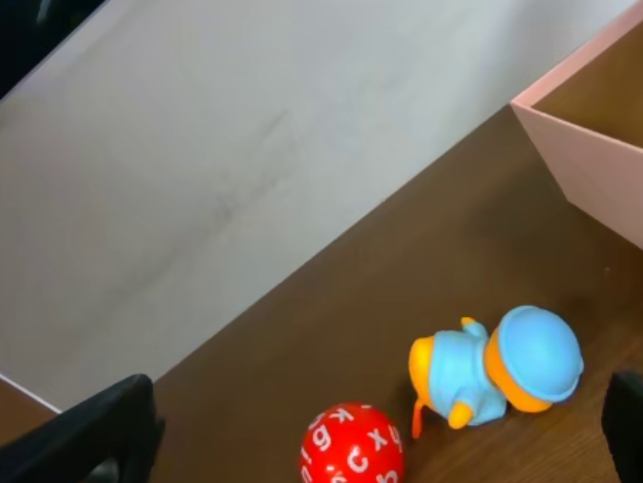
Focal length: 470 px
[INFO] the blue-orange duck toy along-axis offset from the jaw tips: 14 centimetres
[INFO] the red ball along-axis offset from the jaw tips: 11 centimetres
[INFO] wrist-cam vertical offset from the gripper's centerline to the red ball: down 16 centimetres
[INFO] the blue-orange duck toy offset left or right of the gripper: right 5 centimetres
